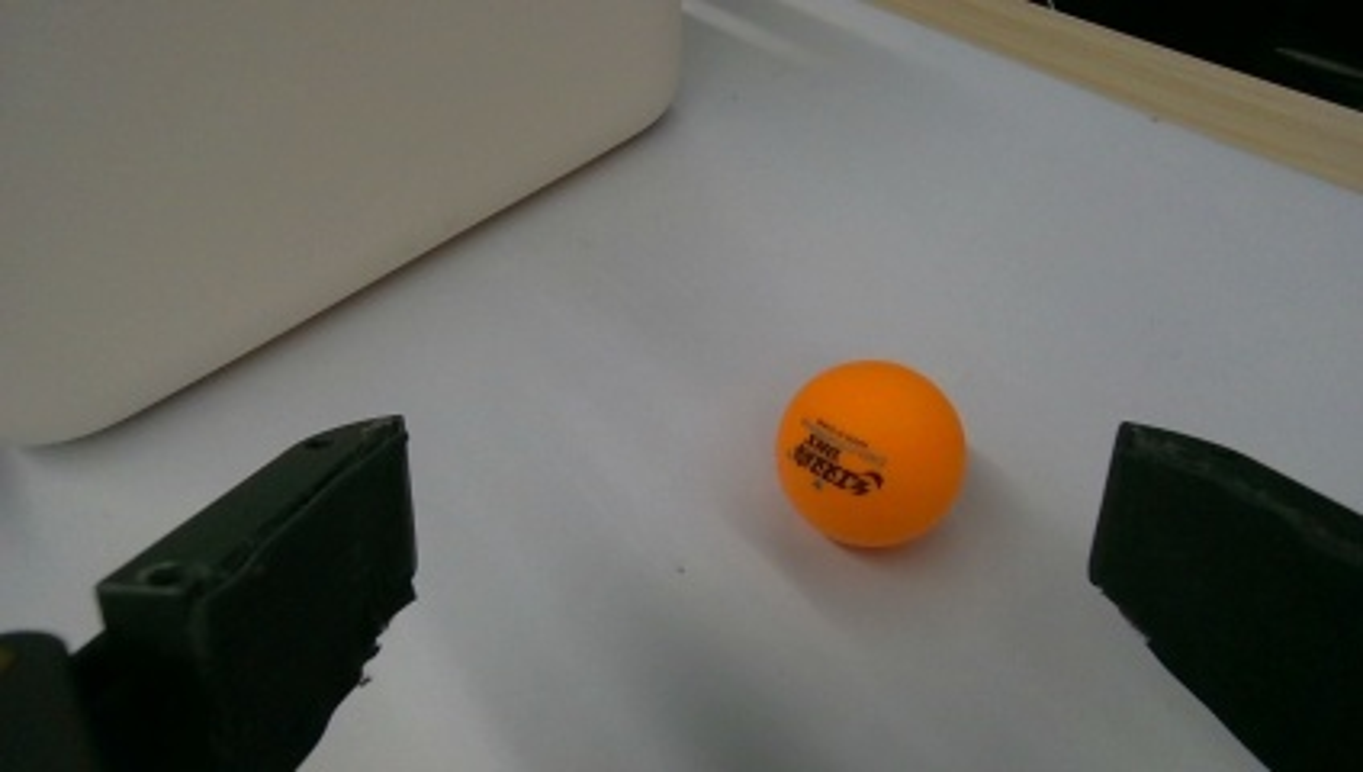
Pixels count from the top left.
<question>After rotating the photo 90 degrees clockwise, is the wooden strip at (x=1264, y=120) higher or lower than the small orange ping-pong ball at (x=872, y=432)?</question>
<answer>lower</answer>
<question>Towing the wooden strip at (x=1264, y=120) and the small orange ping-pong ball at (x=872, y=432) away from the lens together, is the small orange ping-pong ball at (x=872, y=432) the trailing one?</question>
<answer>yes</answer>
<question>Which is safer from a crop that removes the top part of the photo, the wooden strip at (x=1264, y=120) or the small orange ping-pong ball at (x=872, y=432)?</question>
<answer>the small orange ping-pong ball</answer>
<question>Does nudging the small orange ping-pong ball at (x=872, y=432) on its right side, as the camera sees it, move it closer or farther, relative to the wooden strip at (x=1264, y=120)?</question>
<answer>farther</answer>
